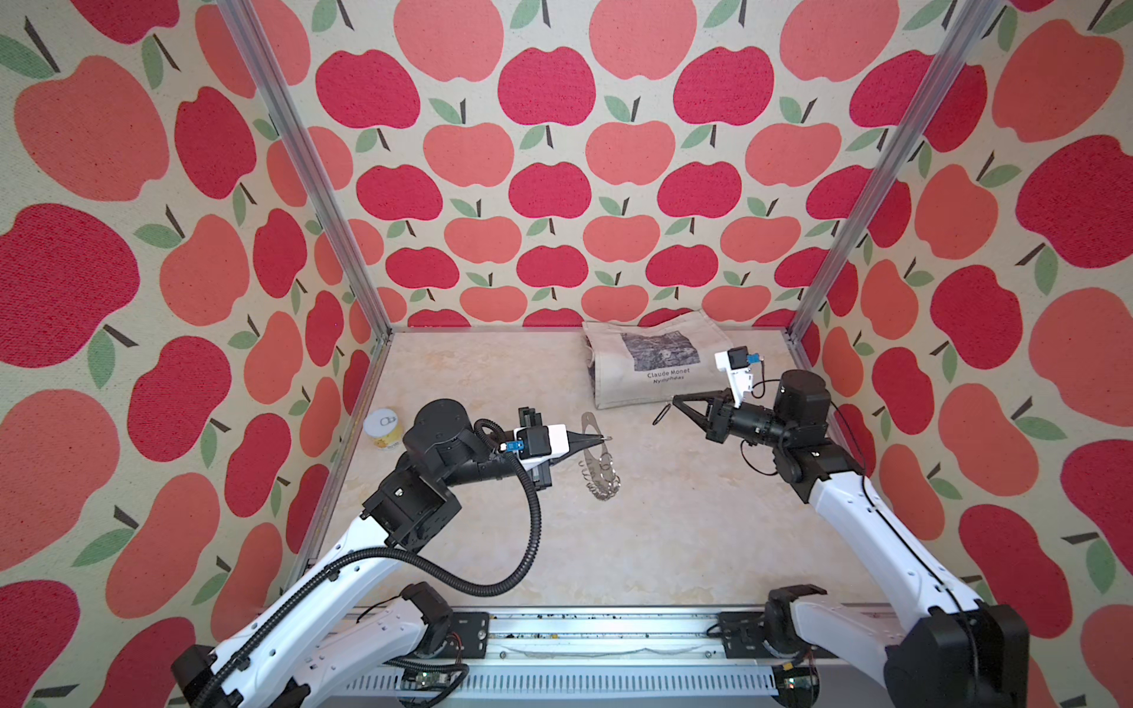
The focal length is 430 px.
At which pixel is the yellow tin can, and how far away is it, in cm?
(383, 426), 97.2 cm
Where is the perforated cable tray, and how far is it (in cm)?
(624, 679), 71.4 cm
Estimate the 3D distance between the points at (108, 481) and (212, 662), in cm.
29.7
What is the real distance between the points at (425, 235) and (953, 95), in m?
1.09
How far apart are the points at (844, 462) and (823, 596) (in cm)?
23.0
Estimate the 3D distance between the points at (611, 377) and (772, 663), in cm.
62.1
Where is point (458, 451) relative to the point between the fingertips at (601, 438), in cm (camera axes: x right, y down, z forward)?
-16.2, 0.0, -8.5
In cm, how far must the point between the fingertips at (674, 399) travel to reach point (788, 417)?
18.4
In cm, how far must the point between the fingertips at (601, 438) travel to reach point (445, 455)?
19.6
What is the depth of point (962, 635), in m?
0.39
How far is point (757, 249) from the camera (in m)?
1.08
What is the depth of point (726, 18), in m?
0.76
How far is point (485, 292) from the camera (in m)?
1.19
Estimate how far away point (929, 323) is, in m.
0.81
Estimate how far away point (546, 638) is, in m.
0.77
